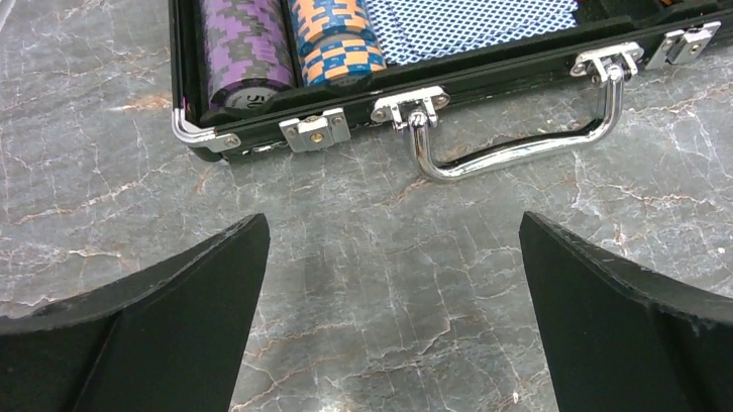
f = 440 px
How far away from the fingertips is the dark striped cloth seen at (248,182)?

not in the image

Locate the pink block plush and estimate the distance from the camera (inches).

no pink block plush in this image

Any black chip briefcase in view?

yep

